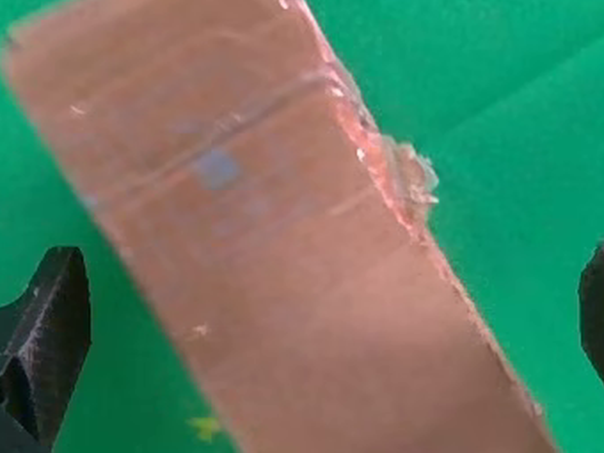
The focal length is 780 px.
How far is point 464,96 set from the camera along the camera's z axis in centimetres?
39.1

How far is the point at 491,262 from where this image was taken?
40.6 centimetres

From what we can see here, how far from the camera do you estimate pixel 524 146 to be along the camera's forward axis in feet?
1.313

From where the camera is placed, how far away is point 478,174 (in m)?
0.399

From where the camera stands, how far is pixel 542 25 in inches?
15.49

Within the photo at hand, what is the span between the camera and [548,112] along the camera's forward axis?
1.312 feet

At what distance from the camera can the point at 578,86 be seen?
40.1 cm

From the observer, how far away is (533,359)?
0.417 m

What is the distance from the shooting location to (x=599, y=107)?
40.5cm
